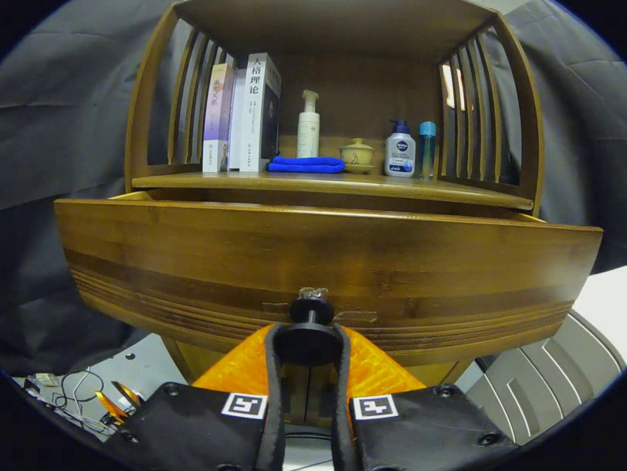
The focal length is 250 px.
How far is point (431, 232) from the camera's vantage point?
0.440ft

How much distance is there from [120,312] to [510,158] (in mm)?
532

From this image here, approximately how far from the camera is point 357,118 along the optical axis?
1.765ft

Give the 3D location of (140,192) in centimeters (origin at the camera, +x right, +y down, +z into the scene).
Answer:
(-23.2, -6.5, 27.8)

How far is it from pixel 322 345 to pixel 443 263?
0.090 m

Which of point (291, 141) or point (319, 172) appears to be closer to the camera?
point (319, 172)

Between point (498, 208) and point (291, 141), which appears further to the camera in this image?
point (291, 141)

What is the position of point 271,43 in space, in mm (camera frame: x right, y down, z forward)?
(-101, -517, 423)

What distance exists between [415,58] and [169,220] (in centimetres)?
68.1

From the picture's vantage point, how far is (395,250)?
13.9cm

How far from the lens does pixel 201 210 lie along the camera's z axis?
0.139m

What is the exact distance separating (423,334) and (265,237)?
0.134 metres

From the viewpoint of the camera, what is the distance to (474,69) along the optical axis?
298mm

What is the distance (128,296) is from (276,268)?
0.471 feet

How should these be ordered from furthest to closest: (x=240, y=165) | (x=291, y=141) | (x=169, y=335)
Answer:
(x=291, y=141)
(x=240, y=165)
(x=169, y=335)

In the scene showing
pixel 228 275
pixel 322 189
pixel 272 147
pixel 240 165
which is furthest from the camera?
pixel 272 147

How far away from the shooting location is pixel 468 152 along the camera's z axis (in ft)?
1.300

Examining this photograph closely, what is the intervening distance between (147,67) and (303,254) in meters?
0.375

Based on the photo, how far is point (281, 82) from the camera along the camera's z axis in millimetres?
517

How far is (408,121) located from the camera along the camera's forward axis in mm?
527

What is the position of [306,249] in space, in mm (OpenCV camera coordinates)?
(-4, 9, 143)

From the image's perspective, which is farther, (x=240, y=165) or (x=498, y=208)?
(x=240, y=165)

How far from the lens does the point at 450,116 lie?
0.472m
